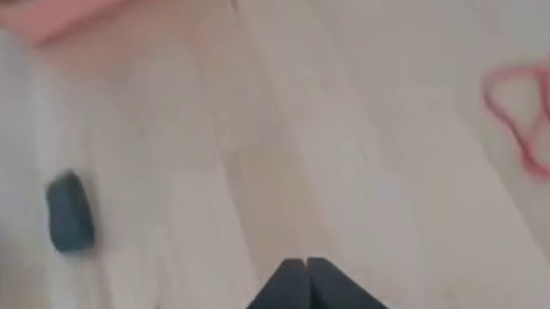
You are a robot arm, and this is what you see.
Does the small black block at (70,215) need to be pushed right or left to be horizontally centred in the photo?
=> right
Can you confirm whether the small black block at (70,215) is narrower than 10 mm?
=> no
